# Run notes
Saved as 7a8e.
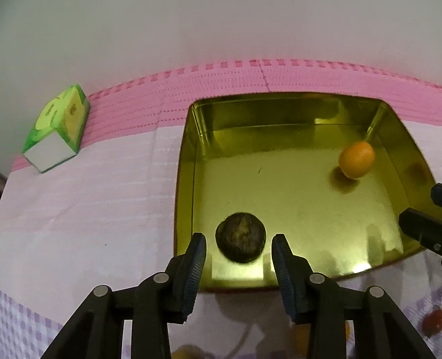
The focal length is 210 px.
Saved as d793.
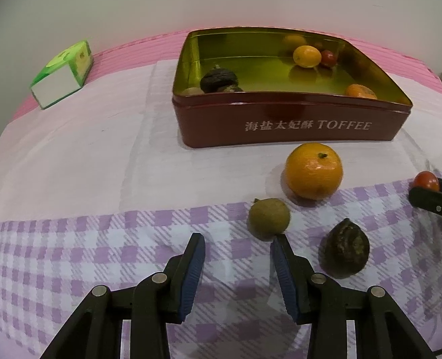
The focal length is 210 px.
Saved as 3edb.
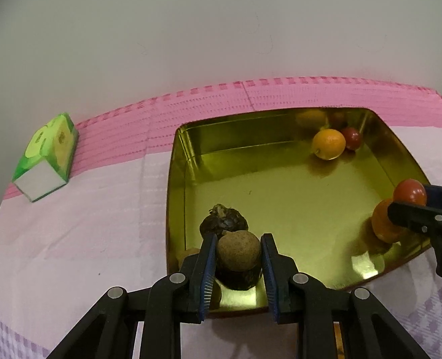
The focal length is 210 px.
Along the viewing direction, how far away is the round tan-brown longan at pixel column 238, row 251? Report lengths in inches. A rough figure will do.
4
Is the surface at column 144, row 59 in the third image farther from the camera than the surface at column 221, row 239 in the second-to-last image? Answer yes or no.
Yes
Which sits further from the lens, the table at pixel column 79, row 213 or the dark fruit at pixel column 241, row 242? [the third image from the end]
table
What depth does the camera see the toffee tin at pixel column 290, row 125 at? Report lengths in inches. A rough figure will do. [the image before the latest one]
6
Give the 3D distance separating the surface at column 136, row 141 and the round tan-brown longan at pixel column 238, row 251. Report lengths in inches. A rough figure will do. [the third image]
9
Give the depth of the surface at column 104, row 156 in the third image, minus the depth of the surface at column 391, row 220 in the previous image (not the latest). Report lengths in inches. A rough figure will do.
6
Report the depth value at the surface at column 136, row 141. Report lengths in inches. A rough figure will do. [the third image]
11
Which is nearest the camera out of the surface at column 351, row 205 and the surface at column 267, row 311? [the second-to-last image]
surface at column 267, row 311
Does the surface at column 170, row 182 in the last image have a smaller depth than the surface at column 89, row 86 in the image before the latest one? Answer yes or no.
Yes
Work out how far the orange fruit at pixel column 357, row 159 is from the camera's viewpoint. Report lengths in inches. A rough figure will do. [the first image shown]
6
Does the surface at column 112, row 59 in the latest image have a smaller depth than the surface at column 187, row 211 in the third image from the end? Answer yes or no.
No
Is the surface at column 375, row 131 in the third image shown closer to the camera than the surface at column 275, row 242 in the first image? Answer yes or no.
No
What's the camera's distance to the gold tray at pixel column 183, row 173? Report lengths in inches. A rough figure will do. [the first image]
6
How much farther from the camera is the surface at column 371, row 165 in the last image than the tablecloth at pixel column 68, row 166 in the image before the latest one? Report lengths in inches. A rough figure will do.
1
